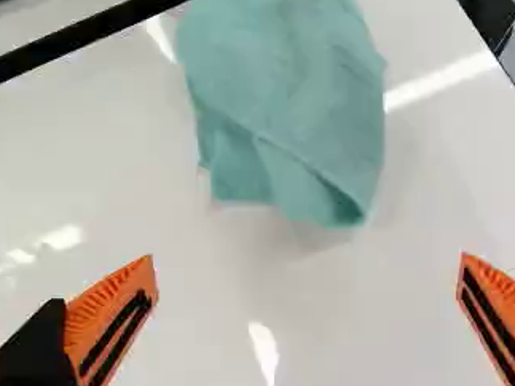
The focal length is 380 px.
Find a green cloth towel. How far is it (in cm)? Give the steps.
Location: (278, 55)
Edge pixels: (185, 69), (383, 125)
Apparent size = sqrt((383 - 185)**2 + (125 - 69)**2) = 206 px
Real size ~ 18.1 cm
Distance from the camera = focal length * real size / apparent size = 380 * 18.1 / 206 = 33.4 cm
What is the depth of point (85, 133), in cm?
36.9
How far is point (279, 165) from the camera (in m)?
0.302
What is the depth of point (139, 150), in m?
0.361
